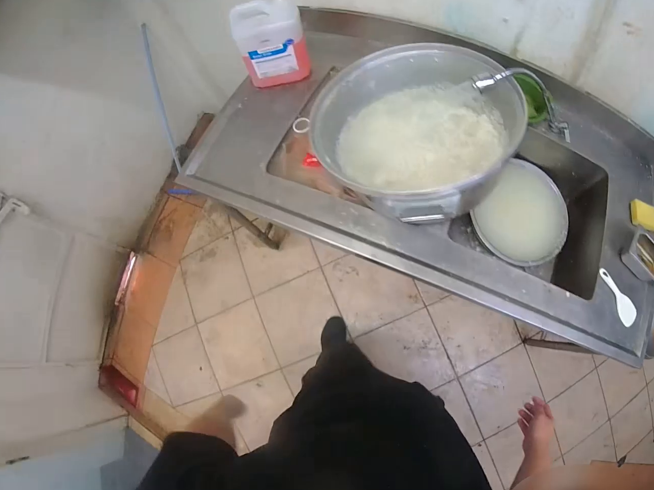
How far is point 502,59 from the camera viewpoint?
0.813 m

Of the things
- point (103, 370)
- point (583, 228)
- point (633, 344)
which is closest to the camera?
point (633, 344)

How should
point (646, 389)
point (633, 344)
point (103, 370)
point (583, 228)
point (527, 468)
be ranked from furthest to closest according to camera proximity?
point (103, 370), point (646, 389), point (583, 228), point (633, 344), point (527, 468)

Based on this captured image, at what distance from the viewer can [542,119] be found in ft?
2.384

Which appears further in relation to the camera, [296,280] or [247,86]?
[296,280]

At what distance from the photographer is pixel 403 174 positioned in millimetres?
746

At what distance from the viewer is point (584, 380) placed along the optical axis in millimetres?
1160

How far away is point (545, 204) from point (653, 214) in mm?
410

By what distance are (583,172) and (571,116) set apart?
0.666ft

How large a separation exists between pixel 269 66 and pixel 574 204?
3.766 feet

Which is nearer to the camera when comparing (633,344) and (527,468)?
(527,468)

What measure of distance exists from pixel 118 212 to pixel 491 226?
217.1 cm

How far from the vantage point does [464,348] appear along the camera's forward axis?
4.562 feet

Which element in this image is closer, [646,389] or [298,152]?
[298,152]

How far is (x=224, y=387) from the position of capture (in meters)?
1.565

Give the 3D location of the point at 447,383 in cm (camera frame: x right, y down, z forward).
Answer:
(58.6, 69.3, 136.1)

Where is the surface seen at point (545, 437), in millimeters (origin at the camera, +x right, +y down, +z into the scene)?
(421, 383, 418)

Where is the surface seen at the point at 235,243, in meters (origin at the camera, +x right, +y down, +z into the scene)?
(-0.533, -0.013, 1.766)

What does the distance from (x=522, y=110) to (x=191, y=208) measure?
1.859 meters

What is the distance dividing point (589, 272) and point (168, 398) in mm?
2174

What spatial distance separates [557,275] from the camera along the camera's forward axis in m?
0.846

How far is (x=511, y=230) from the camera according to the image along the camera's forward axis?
2.739ft

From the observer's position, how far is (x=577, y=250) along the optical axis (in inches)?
30.49
